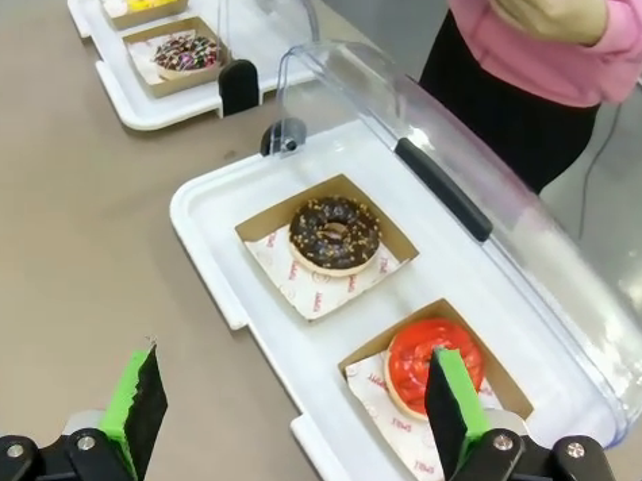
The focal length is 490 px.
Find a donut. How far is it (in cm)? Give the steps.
Location: (333, 229)
Opposite edges: (289, 236), (379, 236)
Span in the image = 379 − 289 = 90 px
True span ≈ 9.1 cm
Distance = focal length × true span / span in the image = 490 × 9.1 / 90 = 49.5 cm
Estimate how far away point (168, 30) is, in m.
0.715
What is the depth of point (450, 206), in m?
0.311
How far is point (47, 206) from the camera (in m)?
0.538
